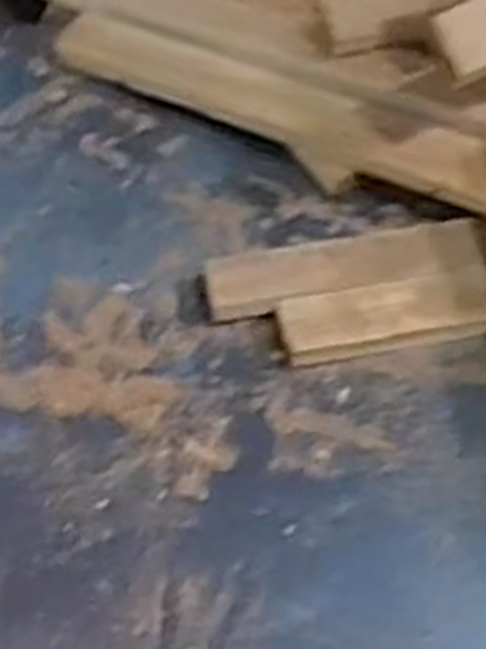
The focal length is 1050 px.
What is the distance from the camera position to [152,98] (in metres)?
0.999

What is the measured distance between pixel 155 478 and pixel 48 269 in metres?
0.222

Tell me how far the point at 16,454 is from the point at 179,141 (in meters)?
0.346

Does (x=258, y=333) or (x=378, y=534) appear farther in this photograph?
(x=258, y=333)

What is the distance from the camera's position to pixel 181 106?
99.1 cm

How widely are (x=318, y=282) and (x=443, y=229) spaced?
10.9 cm

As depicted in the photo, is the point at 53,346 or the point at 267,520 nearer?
the point at 267,520

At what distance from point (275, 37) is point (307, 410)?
0.387 metres

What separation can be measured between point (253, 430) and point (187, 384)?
0.066 m

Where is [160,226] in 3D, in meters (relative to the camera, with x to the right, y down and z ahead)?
(-0.068, -0.078, 0.892)

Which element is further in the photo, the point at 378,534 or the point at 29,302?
the point at 29,302

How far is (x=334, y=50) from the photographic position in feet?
3.074

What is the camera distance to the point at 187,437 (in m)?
0.745

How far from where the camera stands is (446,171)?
856 mm

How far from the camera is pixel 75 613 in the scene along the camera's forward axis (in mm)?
659

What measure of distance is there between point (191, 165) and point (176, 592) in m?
0.411

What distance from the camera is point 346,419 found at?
755 mm

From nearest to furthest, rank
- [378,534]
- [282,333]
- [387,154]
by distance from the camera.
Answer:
[378,534]
[282,333]
[387,154]

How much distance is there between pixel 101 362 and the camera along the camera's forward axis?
79.6 centimetres

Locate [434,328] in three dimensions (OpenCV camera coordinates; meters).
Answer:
(0.140, 0.004, 0.790)

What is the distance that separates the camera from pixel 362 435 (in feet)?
2.450

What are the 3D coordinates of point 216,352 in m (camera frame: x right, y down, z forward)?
(-0.020, 0.022, 0.796)

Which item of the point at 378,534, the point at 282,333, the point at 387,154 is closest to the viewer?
the point at 378,534
